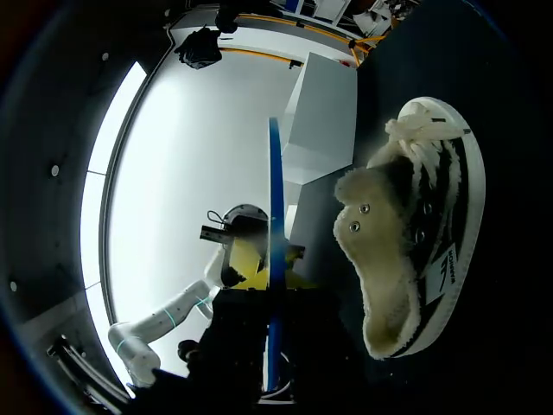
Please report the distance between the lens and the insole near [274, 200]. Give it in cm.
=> It's about 10.7cm away.
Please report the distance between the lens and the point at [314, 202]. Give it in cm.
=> It's about 53.4cm away.
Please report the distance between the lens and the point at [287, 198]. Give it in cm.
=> It's about 162.7cm away.
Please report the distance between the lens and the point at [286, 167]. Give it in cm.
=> It's about 50.3cm away.
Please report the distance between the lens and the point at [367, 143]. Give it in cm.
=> It's about 29.9cm away.
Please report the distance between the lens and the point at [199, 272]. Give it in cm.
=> It's about 152.5cm away.
